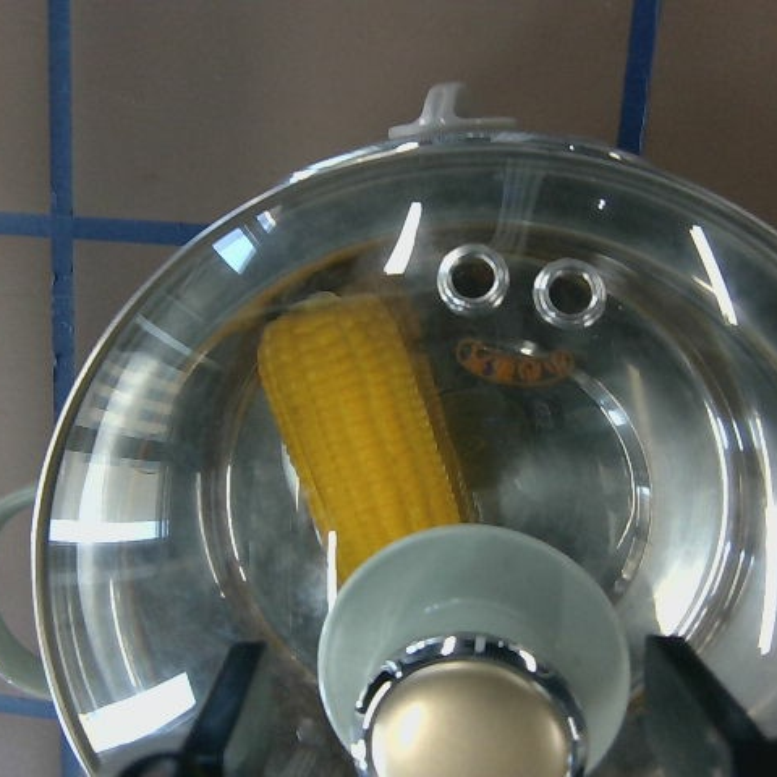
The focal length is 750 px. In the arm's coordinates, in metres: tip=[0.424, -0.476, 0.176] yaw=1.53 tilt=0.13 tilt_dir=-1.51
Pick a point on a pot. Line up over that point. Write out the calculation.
Pot: at (658, 397)
Going straight down, the gripper lands at: (453, 664)
Error right in the image ≈ 0.064 m
Error up in the image ≈ 0.044 m
Image right, in the arm's axes = (cos(yaw), sin(yaw)) = (cos(1.53), sin(1.53)) = (0.041, 0.999)
Image up, in the arm's axes = (-sin(yaw), cos(yaw)) = (-0.999, 0.041)
Move = error right × image right + error up × image up = 0.064 × (0.041, 0.999) + 0.044 × (-0.999, 0.041) = (-0.041, 0.066) m
Goal = tip + move = (0.424, -0.476) + (-0.041, 0.066) = (0.383, -0.410) m
Distance to move = √((-0.041)² + 0.066²) = 0.078 m
Lined up before moving (within 0.02 m)? 0.078 ≥ 0.02, so no
